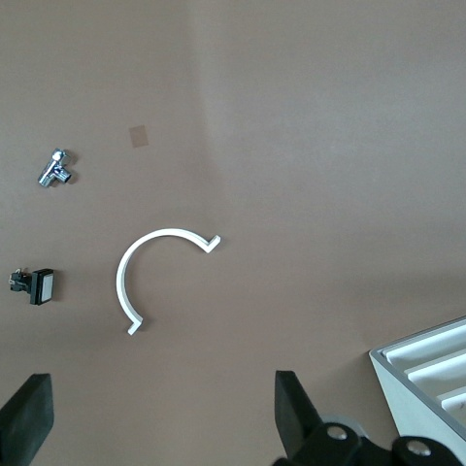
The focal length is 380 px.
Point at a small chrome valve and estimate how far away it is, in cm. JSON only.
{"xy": [60, 159], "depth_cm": 55.2}
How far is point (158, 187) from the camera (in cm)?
56.4
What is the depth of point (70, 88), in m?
0.55
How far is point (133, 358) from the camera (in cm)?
59.4
